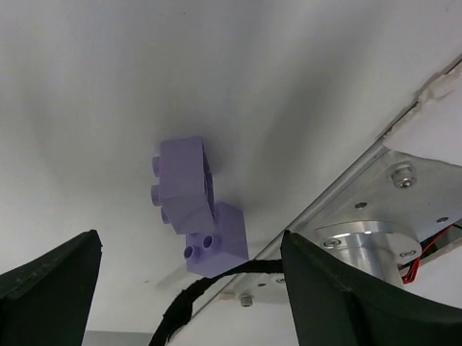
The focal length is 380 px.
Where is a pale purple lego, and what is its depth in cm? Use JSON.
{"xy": [213, 253], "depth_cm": 20.3}
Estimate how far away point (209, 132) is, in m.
0.17
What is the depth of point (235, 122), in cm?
16.3
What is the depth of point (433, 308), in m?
0.07
